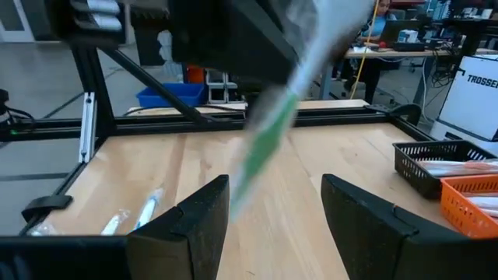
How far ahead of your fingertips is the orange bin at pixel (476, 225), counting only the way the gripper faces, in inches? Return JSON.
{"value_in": 6.5}
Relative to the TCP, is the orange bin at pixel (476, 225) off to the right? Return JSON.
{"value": true}
